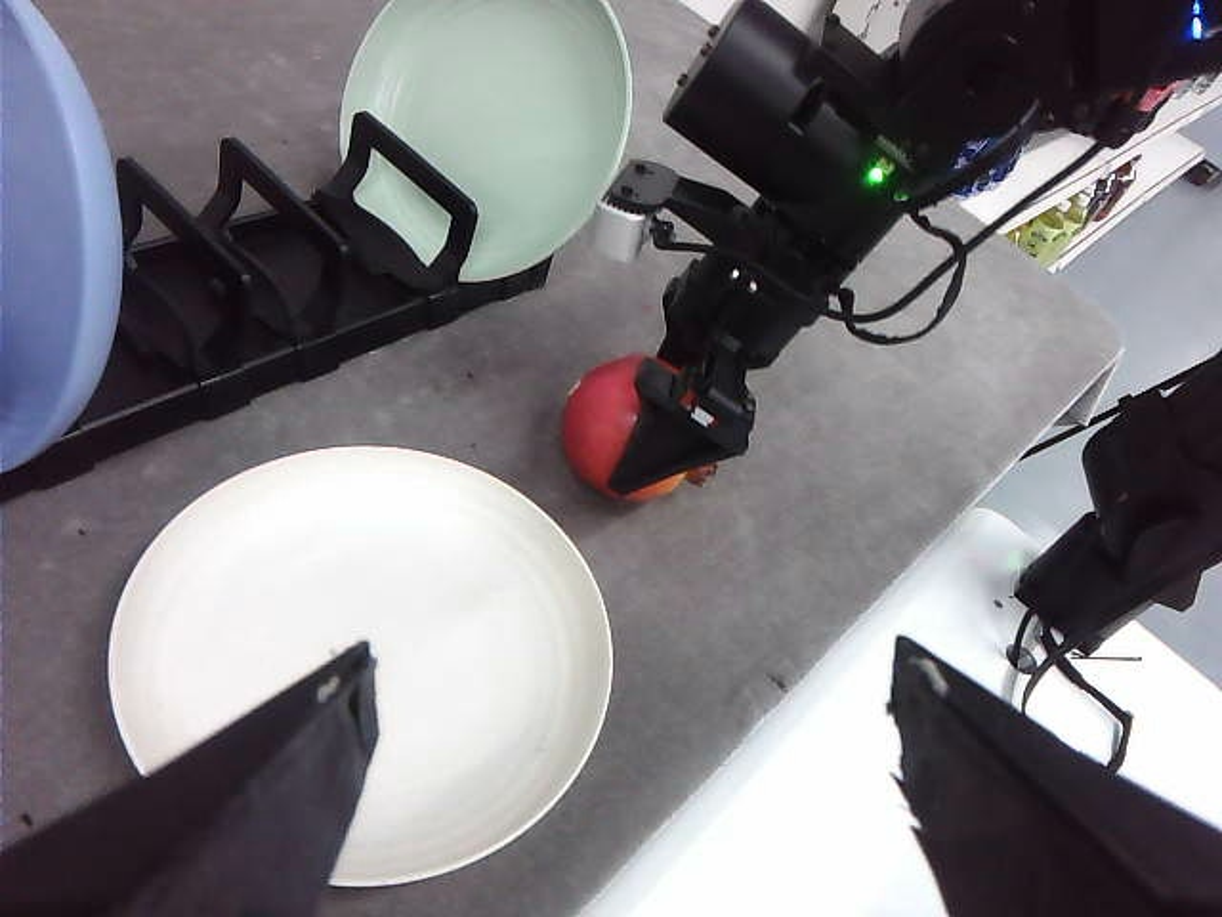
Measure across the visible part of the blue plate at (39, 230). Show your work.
Physical span ≈ 14.3 cm
Edges: (62, 42), (62, 434)
Span in the image = 434 - 42 = 392 px
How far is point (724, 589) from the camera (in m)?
0.481
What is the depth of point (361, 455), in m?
0.431
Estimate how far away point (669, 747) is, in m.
0.408
